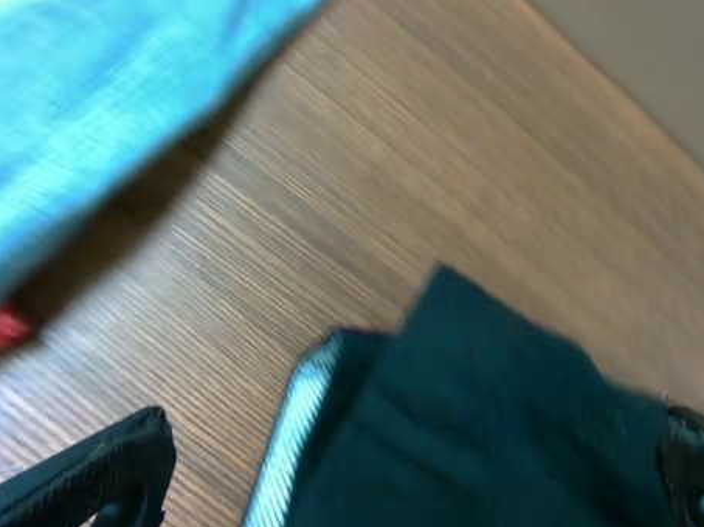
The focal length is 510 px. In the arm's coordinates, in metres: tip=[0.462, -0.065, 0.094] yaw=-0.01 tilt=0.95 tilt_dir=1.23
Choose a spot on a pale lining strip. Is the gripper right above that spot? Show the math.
Pale lining strip: pixel (289, 439)
Where the gripper would land: (300, 454)
Offset right in the image ≈ -0.005 m
Offset up in the image ≈ 0.005 m
Image right, in the arm's axes = (cos(yaw), sin(yaw)) = (cos(-0.01), sin(-0.01)) = (1.000, -0.010)
Image up, in the arm's axes = (-sin(yaw), cos(yaw)) = (0.010, 1.000)
Move = offset right × image right + offset up × image up = -0.005 × (1.000, -0.010) + 0.005 × (0.010, 1.000) = (-0.005, 0.005) m
New position = tip + move = (0.462, -0.065) + (-0.005, 0.005) = (0.457, -0.060) m
Length of the move = √((-0.005)² + 0.005²) = 0.007 m
Lined up (within 0.02 m)? 0.007 < 0.02, so yes
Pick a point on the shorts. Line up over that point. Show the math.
Shorts: pixel (498, 425)
Where the gripper would land: (300, 454)
Offset right in the image ≈ 0.086 m
Offset up in the image ≈ 0.014 m
Image right, in the arm's axes = (cos(yaw), sin(yaw)) = (cos(-0.01), sin(-0.01)) = (1.000, -0.010)
Image up, in the arm's axes = (-sin(yaw), cos(yaw)) = (0.010, 1.000)
Move = offset right × image right + offset up × image up = 0.086 × (1.000, -0.010) + 0.014 × (0.010, 1.000) = (0.086, 0.013) m
New position = tip + move = (0.462, -0.065) + (0.086, 0.013) = (0.548, -0.052) m
Length of the move = √(0.086² + 0.013²) = 0.087 m
Lined up before moving (within 0.02 m)? 0.087 ≥ 0.02, so no
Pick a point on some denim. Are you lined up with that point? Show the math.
Denim: pixel (64, 101)
Where the gripper would land: (300, 454)
Offset right in the image ≈ -0.098 m
Offset up in the image ≈ 0.110 m
Image right, in the arm's axes = (cos(yaw), sin(yaw)) = (cos(-0.01), sin(-0.01)) = (1.000, -0.010)
Image up, in the arm's axes = (-sin(yaw), cos(yaw)) = (0.010, 1.000)
Move = offset right × image right + offset up × image up = -0.098 × (1.000, -0.010) + 0.110 × (0.010, 1.000) = (-0.097, 0.111) m
New position = tip + move = (0.462, -0.065) + (-0.097, 0.111) = (0.365, 0.046) m
Length of the move = √((-0.097)² + 0.111²) = 0.147 m
Lined up (within 0.02 m)? 0.147 ≥ 0.02, so no
